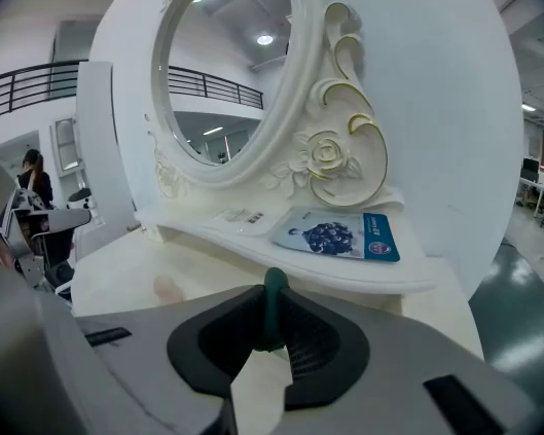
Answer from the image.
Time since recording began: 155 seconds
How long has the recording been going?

155 seconds

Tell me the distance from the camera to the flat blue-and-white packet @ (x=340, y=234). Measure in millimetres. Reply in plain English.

Roughly 181 millimeters from the viewpoint.

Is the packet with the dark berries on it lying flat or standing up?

Lying flat

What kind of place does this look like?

A hair or beauty salon

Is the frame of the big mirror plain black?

No, the frame is white with carved decoration.

